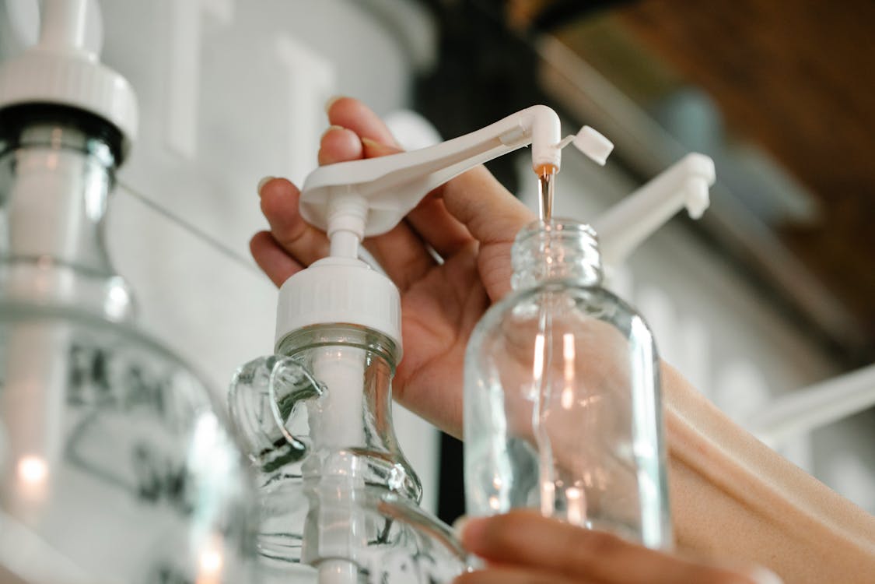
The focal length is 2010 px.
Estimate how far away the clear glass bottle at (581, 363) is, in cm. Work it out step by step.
Opposite edges: (556, 219), (568, 523)
True span ≈ 9.3 cm
Span in pixels = √((568 - 556)² + (523 - 219)²) = 304 px
Distance = focal length × true span / span in pixels = 2010 × 9.3 / 304 = 61.5 cm
